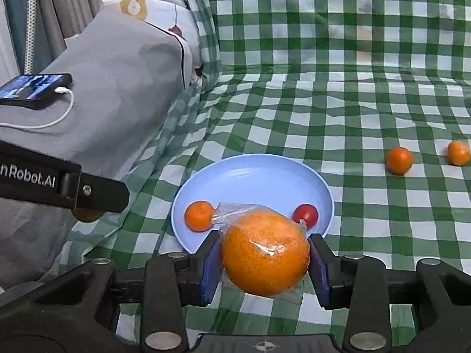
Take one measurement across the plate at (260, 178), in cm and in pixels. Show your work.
Actual size ≈ 19.7 cm
Edges: (171, 210), (329, 188)
Apparent size = √((329 - 171)² + (210 - 188)²) = 160 px
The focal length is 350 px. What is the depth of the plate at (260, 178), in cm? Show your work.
Distance from the camera = focal length · actual size / apparent size = 350 · 19.7 / 160 = 43.1 cm
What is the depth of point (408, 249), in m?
0.362
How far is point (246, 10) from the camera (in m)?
0.695
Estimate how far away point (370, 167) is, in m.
0.484
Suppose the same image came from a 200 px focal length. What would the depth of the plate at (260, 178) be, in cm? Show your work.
Distance from the camera = focal length · actual size / apparent size = 200 · 19.7 / 160 = 24.6 cm
